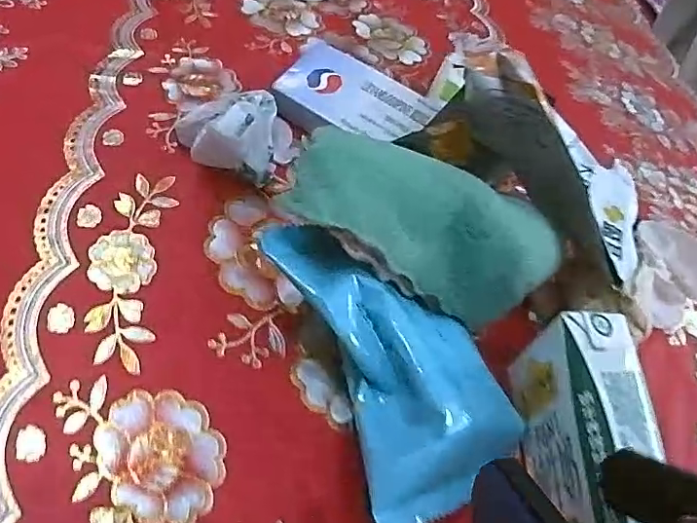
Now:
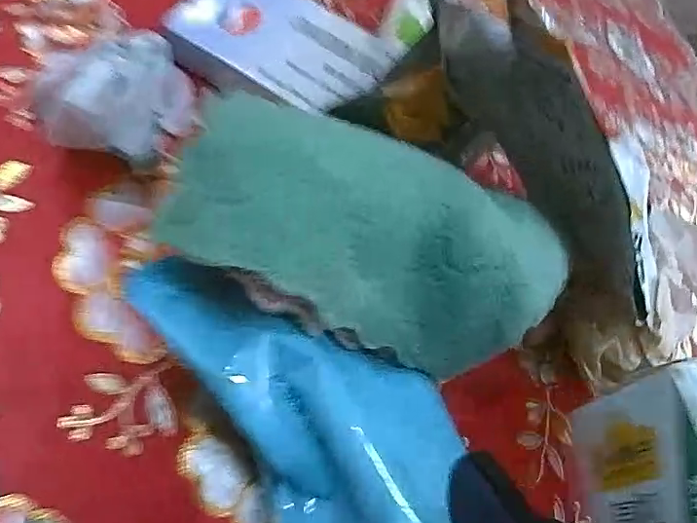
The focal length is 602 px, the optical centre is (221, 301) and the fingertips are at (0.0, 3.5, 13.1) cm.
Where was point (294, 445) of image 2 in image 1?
[372, 349]
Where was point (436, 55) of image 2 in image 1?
[463, 106]
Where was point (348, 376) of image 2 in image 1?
[407, 312]
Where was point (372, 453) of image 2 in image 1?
[426, 361]
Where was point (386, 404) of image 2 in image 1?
[434, 334]
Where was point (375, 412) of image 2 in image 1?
[427, 338]
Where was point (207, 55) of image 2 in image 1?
[303, 108]
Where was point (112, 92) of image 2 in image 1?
[243, 125]
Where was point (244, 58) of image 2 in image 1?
[330, 111]
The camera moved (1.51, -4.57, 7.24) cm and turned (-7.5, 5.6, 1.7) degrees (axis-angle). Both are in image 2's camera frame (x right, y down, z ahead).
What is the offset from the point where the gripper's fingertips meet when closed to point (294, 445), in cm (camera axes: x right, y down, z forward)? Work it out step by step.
Match in image 1: (372, 349)
Lens distortion: small
Corrected for the turn = (372, 349) rotated by (7.5, -5.6, -1.7) degrees = (311, 266)
Disparity in y = 266 - 445 = -179 px
Pixels from centre = 266 - 301 = -35 px
Depth = (focal length * move down - pixels from centre * move ahead) / disparity = (602 * (-4.57) - (-35) * 7.24) / (-179) = (-2751.14 - (-253.4)) / (-179) = -2497.74 / (-179) = 14.0 cm
Right of the camera = (x - centre x) * depth / focal length = (294 - 221) * 14.0 / 602 = 1.7 cm
Down from the camera = (y - centre y) * depth / focal length = (445 - 301) * 14.0 / 602 = 3.3 cm
From the fingertips = (right, down, depth) - fingertips = (1.7, 3.3, 14.0) - (0.0, 3.5, 13.1) = (1.7, -0.2, 0.9) cm
Between the fingers? maybe
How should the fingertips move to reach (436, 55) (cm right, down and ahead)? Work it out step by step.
Match in image 1: (463, 106)
Lens distortion: significant, but it mostly cancels in the depth
Corrected for the turn = (463, 106) rotated by (7.5, -5.6, -1.7) degrees = (401, 16)
Disparity in y = 16 - 55 = -39 px
Pixels from centre = 16 - 301 = -285 px
Depth = (focal length * move down - pixels from centre * move ahead) / disparity = (602 * (-4.57) - (-285) * 7.24) / (-39) = (-2751.14 - (-2063.4)) / (-39) = -687.74 / (-39) = 17.6 cm
Right of the camera: about 7.1 cm
Down from the camera: about -8.1 cm
From the fingertips = (right, down, depth) - fingertips = (7.1, -8.1, 17.6) - (0.0, 3.5, 13.1) = (7.1, -11.6, 4.5) cm
Between the fingers? no
